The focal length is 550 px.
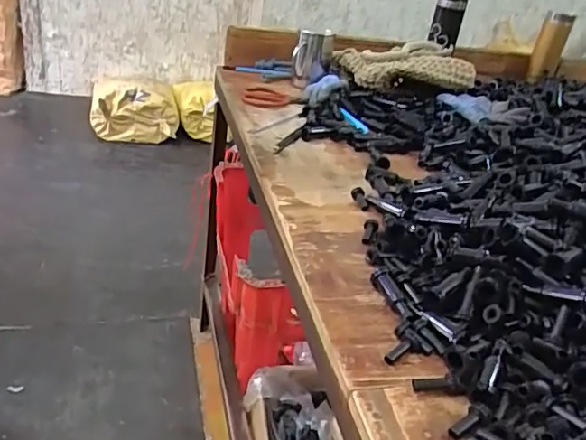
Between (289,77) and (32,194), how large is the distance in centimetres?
124.4

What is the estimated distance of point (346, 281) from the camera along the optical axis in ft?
1.957

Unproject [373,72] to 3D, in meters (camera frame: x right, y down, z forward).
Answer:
(0.148, -0.272, 1.016)

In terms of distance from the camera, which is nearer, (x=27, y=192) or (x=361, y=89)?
(x=361, y=89)

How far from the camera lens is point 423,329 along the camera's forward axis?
0.533m

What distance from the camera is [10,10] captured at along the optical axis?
2.406 m

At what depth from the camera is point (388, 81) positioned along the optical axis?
3.383 feet

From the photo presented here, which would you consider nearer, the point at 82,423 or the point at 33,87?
the point at 82,423

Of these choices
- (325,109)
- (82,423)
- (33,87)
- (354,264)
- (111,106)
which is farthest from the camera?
(33,87)

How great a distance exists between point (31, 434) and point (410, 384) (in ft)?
3.460

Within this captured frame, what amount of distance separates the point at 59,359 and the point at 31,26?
173.2 centimetres

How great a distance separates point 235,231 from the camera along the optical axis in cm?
132.3

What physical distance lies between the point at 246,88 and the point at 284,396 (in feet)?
2.004

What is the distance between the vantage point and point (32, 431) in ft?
3.996

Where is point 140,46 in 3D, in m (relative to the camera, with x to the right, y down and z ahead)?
(-0.718, -0.816, 2.531)

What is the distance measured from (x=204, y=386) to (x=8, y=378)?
46.2cm

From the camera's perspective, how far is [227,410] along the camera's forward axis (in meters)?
1.190

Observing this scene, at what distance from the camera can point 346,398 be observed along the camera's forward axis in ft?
1.561

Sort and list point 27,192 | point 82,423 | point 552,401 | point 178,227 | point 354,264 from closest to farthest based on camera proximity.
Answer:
point 552,401, point 354,264, point 82,423, point 178,227, point 27,192

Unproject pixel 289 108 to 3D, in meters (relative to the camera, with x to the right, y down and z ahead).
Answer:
(-0.007, -0.204, 1.003)

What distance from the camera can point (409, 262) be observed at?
62.2cm

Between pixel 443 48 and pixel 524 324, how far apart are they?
0.791 metres

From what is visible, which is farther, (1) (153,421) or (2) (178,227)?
(2) (178,227)
